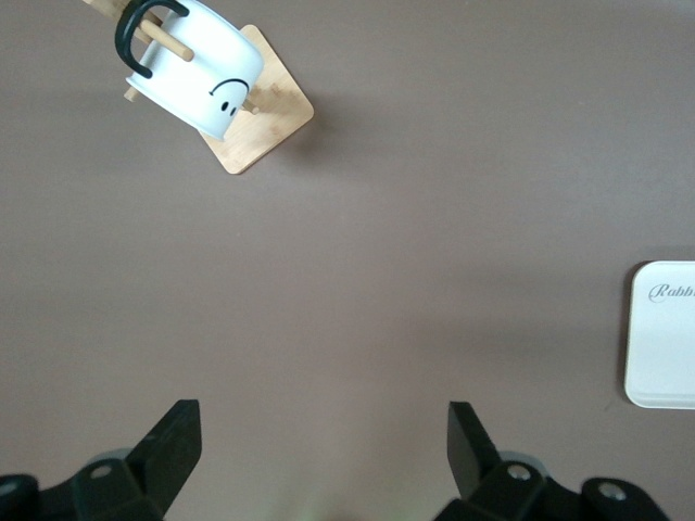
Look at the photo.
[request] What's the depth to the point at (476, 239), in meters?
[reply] 0.617 m.
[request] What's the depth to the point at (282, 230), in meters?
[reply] 0.643 m.
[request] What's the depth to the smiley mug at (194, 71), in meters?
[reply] 0.345 m.
